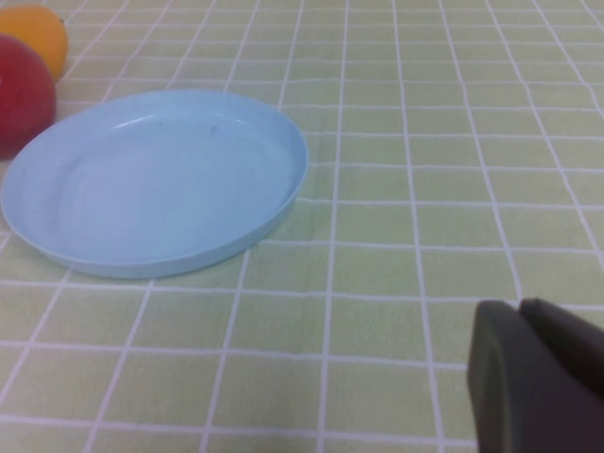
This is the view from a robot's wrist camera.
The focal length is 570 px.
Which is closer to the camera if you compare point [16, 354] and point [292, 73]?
Point [16, 354]
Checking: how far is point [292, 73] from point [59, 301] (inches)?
12.5 inches
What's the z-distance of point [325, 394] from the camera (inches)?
10.4 inches
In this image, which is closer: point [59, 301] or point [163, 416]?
Point [163, 416]
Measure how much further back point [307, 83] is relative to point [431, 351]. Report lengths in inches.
9.3 inches
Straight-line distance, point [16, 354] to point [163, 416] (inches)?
3.5 inches
